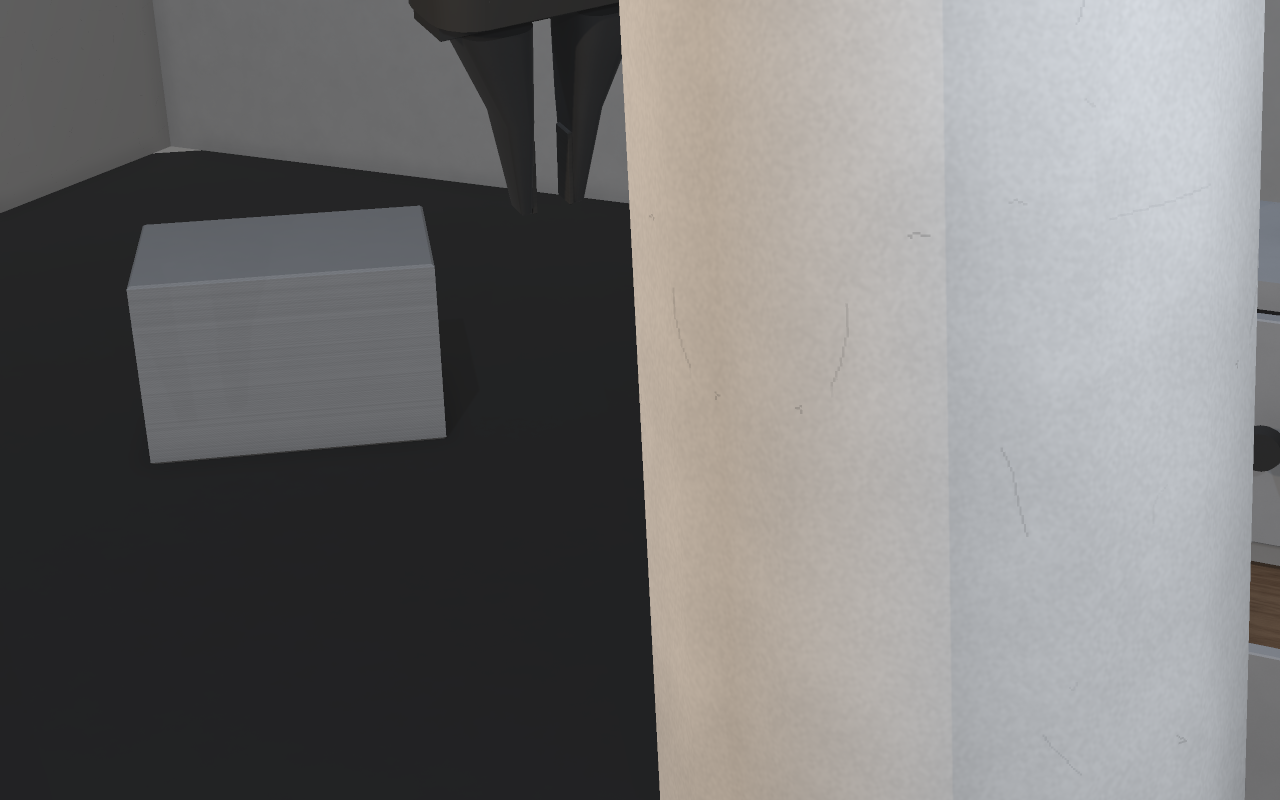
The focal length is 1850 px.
Q: What's the camera's distance to point x=907, y=537? Roughly is fine.
A: Its depth is about 20 centimetres.
Q: How far is point x=811, y=784 from where the picture was taken? Roughly is fine.
A: 21 centimetres.
Q: Find the distance between point x=1229, y=42 and the camera. Roughly is fine.
A: That's 20 centimetres.
Q: How far are point x=269, y=497 and point x=907, y=537 from each other? Roughly is fine.
A: Roughly 263 centimetres in a straight line.
Q: What distance separates point x=1054, y=755 from the camera? Roughly is fine.
A: I'd say 21 centimetres.
Q: From where this photo was taken, how far away is point x=628, y=527? Roughly is fine.
A: Approximately 265 centimetres.
